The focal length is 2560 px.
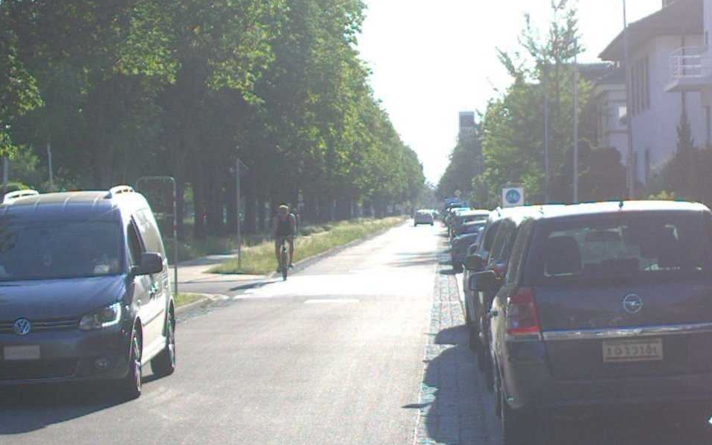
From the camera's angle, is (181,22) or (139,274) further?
(181,22)

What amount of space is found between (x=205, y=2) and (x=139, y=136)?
109 feet

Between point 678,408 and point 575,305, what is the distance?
93 centimetres

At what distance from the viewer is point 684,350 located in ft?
53.7

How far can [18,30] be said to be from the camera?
157 feet

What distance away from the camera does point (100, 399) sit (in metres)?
22.4

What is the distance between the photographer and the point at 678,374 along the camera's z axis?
16359 millimetres

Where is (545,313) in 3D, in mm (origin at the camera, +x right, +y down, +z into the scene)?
(1223, 588, 16509)

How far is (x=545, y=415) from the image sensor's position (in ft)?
55.2

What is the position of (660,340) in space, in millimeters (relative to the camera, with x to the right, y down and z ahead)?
(1949, 747, 16293)

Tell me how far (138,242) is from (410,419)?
18.7ft

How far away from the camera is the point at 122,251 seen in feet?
79.9

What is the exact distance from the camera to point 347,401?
71.2 feet

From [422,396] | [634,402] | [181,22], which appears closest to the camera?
[634,402]

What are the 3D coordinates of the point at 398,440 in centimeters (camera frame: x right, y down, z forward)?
(31, 154, 1825)

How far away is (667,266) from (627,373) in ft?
2.40

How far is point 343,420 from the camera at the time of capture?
64.6 ft

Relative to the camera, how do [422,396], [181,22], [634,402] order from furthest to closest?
[181,22], [422,396], [634,402]

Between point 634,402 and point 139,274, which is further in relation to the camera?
point 139,274

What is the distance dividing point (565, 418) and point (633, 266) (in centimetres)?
127

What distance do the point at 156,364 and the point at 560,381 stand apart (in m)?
6.88

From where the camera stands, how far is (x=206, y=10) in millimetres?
45633
